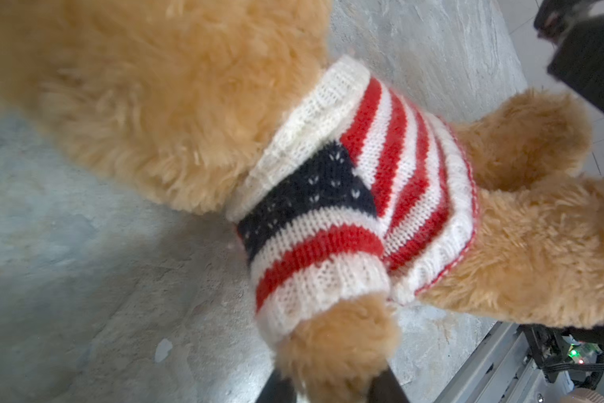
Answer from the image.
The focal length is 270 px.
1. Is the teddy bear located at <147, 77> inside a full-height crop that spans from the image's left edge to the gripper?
yes
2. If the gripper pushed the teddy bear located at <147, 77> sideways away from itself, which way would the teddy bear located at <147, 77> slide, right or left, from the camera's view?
left
